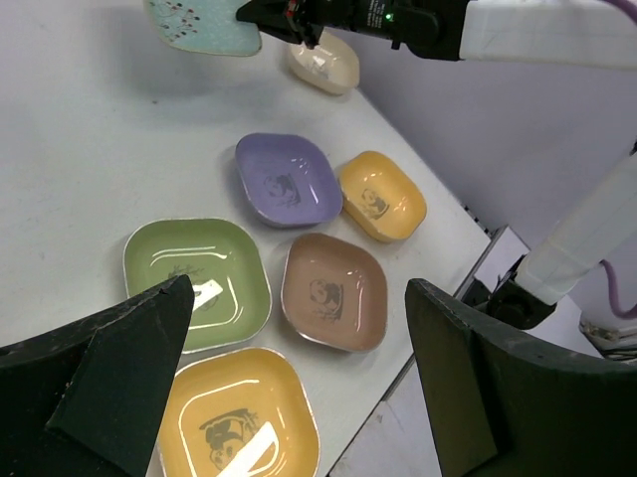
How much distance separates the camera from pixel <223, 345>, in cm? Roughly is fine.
39 centimeters.
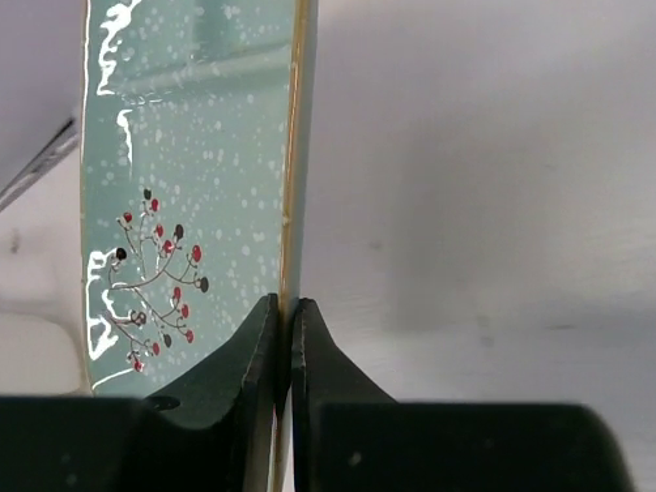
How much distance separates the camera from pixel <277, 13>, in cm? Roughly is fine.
17 centimeters.
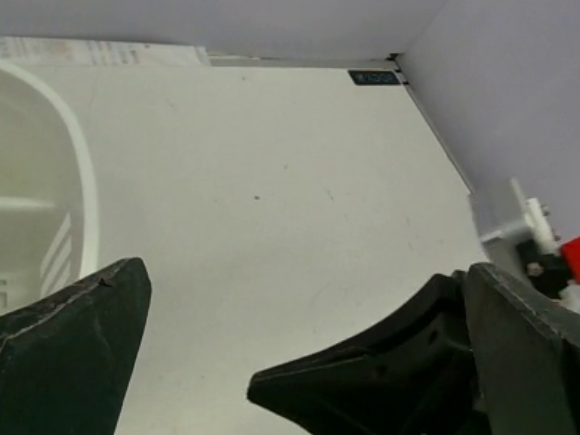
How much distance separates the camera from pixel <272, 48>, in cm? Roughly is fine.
92 centimeters.
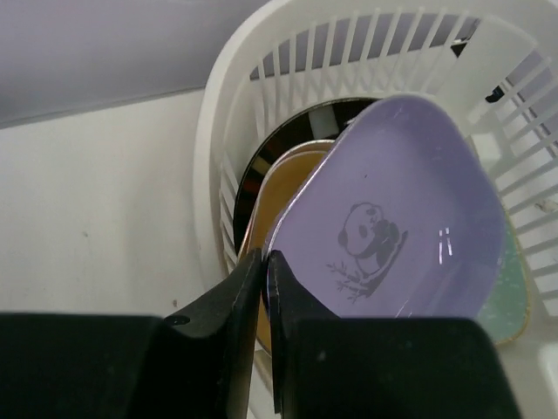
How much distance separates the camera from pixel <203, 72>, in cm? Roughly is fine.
46 centimeters.
